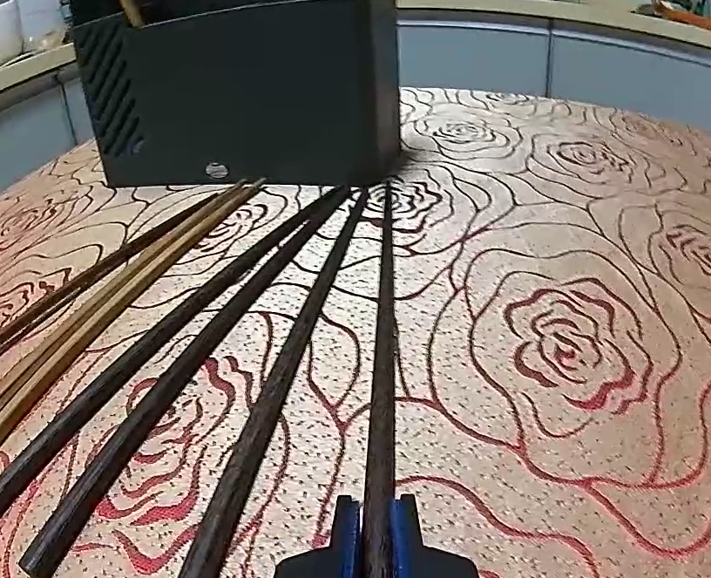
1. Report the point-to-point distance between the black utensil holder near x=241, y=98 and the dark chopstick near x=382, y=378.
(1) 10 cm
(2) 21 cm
(2) 21 cm
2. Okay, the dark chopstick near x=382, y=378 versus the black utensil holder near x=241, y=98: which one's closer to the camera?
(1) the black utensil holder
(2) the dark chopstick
(2) the dark chopstick
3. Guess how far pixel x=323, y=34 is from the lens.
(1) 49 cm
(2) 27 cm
(2) 27 cm
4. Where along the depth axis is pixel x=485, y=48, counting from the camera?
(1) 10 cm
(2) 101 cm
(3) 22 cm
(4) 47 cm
(2) 101 cm
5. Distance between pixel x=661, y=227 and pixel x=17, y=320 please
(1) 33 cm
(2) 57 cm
(1) 33 cm
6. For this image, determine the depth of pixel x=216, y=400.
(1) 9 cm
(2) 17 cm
(2) 17 cm
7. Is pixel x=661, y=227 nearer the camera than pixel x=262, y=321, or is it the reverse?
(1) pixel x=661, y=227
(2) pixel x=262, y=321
(2) pixel x=262, y=321
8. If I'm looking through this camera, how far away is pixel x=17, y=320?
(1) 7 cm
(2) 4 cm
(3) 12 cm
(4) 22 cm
(4) 22 cm
